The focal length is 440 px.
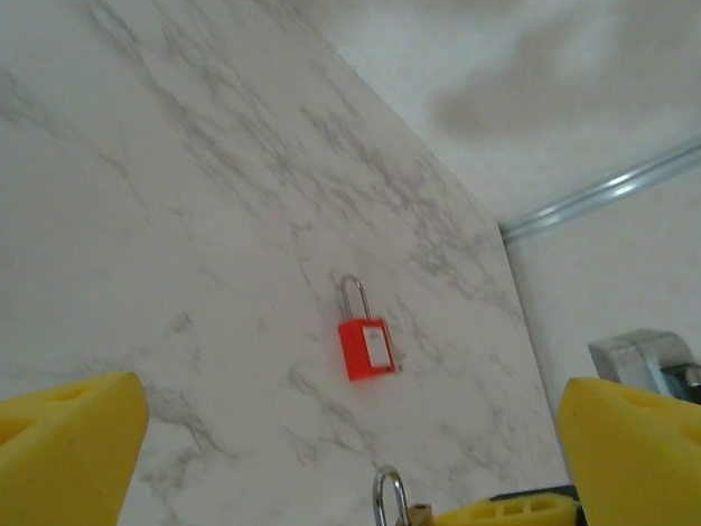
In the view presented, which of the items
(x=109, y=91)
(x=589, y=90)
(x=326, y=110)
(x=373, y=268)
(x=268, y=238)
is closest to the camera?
(x=109, y=91)

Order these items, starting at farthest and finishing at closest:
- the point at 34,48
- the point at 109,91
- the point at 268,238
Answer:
the point at 268,238, the point at 109,91, the point at 34,48

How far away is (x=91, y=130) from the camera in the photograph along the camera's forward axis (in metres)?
0.243

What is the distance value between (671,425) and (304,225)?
0.315 m

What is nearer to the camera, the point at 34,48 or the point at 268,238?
the point at 34,48

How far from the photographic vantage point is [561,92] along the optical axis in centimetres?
63.5

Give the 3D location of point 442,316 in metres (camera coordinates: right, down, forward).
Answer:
(0.108, 0.062, 0.515)

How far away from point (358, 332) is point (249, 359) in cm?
9.8

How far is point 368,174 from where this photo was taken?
0.504 meters

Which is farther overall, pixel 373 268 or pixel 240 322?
pixel 373 268

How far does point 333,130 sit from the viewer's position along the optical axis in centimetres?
47.4

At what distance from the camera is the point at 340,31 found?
21.56 inches

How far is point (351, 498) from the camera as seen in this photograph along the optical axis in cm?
29.1

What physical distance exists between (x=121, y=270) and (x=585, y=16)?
602 mm

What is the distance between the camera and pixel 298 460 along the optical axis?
0.269 metres

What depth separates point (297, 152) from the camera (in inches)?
15.85

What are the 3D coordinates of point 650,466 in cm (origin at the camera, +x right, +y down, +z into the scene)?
(4.7, 3.2, 6.8)

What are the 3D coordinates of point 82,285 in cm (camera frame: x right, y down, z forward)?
(-12.8, 1.1, 20.7)

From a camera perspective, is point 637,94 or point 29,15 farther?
point 637,94

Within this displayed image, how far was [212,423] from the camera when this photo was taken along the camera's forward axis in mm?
233

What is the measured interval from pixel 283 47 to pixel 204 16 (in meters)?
0.107

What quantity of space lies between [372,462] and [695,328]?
23.81 inches

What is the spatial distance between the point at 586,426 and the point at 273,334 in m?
0.229
